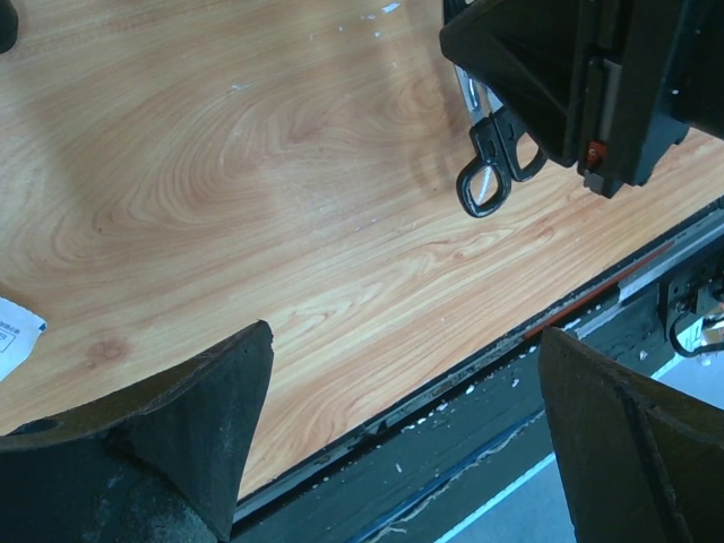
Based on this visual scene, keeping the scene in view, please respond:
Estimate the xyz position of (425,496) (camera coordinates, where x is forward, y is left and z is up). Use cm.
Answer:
(34.8, -4.7, -16.2)

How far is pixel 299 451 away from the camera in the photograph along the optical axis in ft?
0.935

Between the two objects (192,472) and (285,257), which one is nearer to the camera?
(192,472)

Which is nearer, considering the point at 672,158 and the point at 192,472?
the point at 192,472

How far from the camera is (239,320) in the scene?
9.56 inches

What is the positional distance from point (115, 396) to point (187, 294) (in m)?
0.138

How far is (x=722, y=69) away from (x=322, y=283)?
0.192 m

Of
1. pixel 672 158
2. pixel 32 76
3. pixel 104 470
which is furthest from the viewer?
pixel 672 158

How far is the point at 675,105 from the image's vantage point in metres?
0.115

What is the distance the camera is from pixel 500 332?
32.9cm

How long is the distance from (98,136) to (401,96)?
132mm

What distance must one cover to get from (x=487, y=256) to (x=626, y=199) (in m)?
0.132

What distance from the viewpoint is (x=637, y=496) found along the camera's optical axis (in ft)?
0.267

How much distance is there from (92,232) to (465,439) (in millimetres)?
272

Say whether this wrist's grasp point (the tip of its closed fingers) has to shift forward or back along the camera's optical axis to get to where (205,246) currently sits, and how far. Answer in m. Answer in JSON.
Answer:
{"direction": "forward", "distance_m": 0.075}

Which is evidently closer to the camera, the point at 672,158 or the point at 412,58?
the point at 412,58

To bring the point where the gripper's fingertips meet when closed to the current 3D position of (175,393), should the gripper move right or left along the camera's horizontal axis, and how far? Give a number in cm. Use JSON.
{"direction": "left", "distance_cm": 4.6}

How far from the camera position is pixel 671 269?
0.401 m

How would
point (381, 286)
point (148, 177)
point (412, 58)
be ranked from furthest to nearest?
point (381, 286) → point (412, 58) → point (148, 177)

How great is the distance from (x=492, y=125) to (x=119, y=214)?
0.175 m

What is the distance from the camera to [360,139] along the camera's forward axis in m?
0.239

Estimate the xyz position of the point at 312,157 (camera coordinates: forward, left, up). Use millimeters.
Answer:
(232, 22, 53)

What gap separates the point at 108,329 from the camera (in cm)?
21.8

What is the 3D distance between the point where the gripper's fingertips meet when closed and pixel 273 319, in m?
0.116

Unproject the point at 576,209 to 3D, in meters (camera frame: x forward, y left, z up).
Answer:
(0.324, -0.148, 0.042)

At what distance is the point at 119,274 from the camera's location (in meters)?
0.212

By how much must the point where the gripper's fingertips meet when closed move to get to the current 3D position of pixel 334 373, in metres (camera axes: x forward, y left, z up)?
(0.130, 0.028, -0.039)
